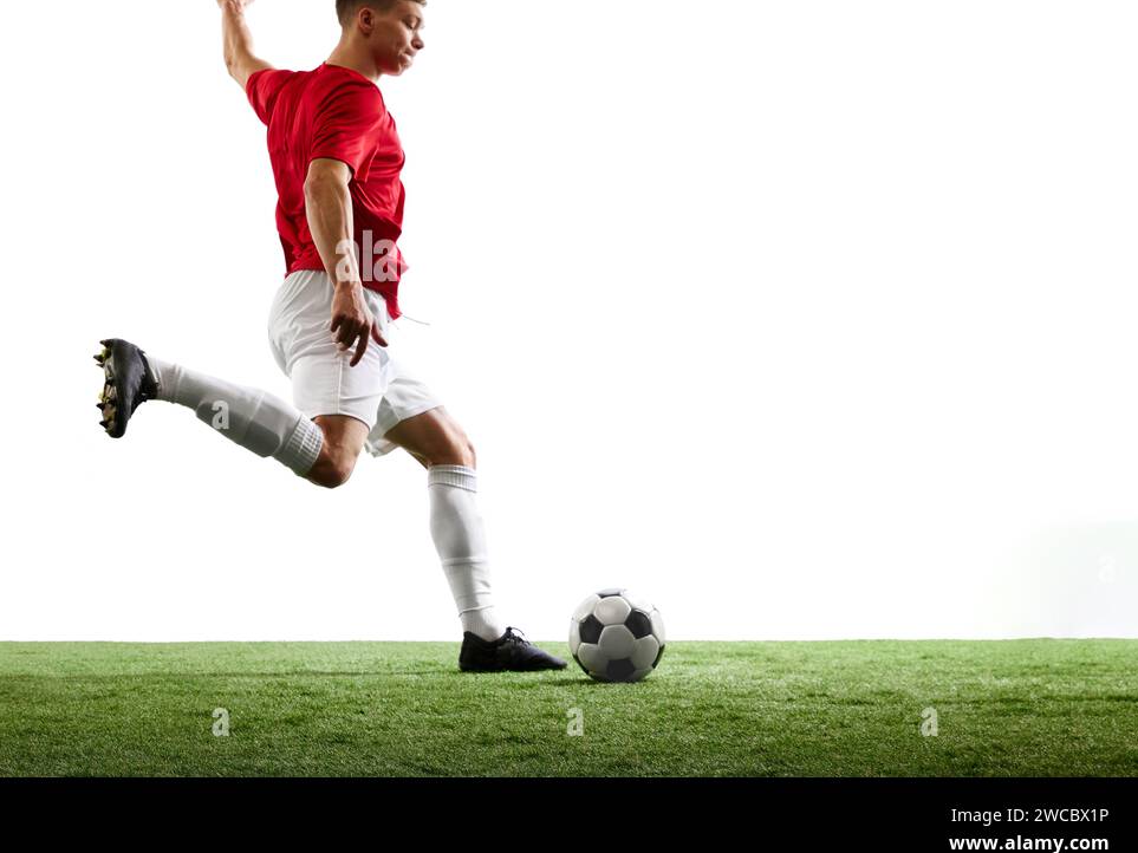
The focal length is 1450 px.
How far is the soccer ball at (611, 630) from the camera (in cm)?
386.9
